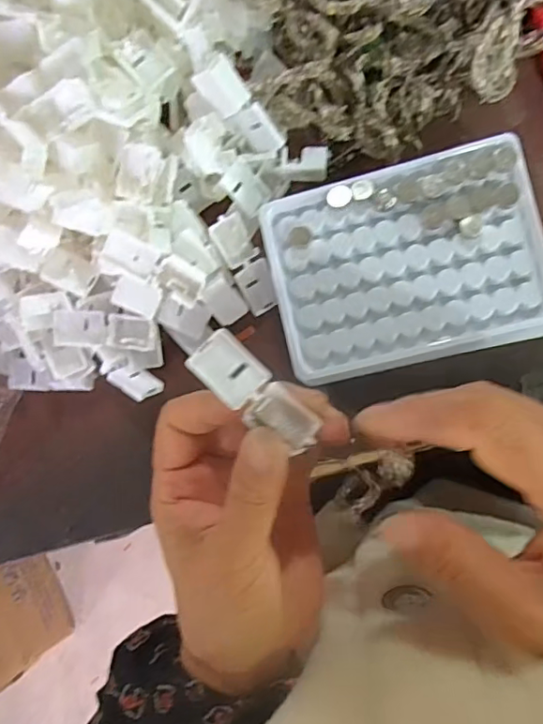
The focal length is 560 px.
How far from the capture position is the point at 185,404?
0.809 feet

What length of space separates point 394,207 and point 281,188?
70mm

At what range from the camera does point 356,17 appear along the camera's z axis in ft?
0.944

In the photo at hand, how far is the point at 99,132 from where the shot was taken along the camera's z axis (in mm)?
289

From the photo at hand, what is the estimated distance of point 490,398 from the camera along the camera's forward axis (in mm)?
186

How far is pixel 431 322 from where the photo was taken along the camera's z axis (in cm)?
27.8

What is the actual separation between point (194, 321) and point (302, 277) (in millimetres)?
68

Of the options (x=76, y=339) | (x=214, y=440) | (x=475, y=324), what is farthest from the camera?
(x=76, y=339)

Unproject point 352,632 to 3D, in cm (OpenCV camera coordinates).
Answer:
(3.9, 12.9, 26.0)

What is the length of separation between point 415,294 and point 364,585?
161 mm

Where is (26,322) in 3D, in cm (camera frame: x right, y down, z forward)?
(-13.4, -2.2, 30.4)

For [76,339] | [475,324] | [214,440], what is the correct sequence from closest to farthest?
[214,440], [475,324], [76,339]

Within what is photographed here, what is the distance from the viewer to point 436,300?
28.2cm

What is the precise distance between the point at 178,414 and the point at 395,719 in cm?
14.9

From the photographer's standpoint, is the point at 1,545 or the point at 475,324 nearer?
the point at 475,324

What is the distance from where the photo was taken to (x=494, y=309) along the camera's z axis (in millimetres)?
276

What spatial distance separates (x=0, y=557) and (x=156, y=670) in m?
0.145

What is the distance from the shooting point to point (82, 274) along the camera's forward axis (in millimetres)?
298

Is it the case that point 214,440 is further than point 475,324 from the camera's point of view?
No

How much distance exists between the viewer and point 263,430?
0.209 meters

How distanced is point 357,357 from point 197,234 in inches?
4.25

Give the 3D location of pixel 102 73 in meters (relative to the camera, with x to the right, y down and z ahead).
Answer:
(-0.083, -0.141, 0.280)

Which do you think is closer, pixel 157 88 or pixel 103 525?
pixel 157 88
